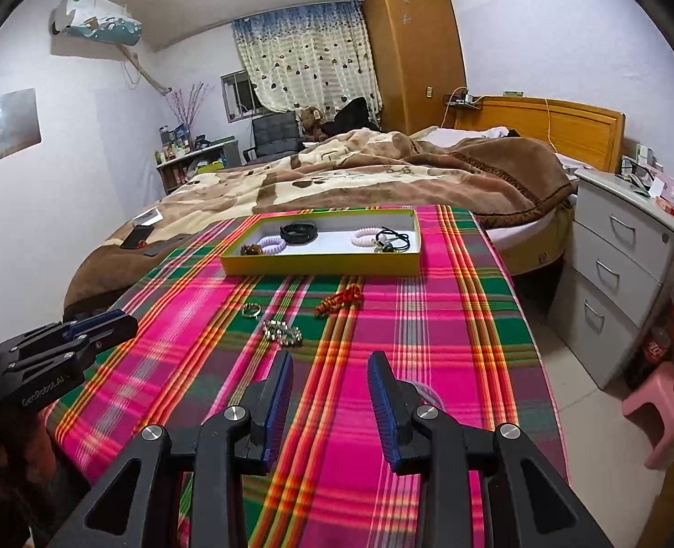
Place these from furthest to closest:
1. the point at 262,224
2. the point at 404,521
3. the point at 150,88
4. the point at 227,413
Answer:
the point at 150,88, the point at 262,224, the point at 404,521, the point at 227,413

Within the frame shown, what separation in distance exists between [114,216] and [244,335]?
2069 mm

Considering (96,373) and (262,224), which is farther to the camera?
(262,224)

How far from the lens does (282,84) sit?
227.8cm

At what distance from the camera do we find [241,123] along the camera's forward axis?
2.469 metres

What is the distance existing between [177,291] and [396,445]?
1.367 feet

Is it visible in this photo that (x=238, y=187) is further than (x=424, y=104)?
No

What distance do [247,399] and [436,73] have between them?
2390mm

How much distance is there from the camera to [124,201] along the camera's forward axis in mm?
1693

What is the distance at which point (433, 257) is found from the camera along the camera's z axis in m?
0.372

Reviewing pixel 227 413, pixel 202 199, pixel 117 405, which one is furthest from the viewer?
pixel 202 199

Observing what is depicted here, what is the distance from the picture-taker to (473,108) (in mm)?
1566

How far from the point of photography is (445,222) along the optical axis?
470 mm

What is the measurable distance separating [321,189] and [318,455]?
2.811ft

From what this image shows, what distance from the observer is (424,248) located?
15.64 inches

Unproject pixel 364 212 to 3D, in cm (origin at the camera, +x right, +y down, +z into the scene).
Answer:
(4.7, -10.3, 46.7)

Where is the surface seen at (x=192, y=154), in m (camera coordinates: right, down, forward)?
(-1.318, -1.122, 2.174)

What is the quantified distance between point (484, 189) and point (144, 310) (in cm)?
95.1

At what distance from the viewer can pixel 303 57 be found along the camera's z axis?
2.152 meters

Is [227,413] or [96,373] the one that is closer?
[227,413]

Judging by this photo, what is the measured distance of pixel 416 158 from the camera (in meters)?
1.213

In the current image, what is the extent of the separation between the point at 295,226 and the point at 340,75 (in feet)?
8.590

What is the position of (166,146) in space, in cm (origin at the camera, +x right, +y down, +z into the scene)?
(-167.8, -130.0, 221.7)
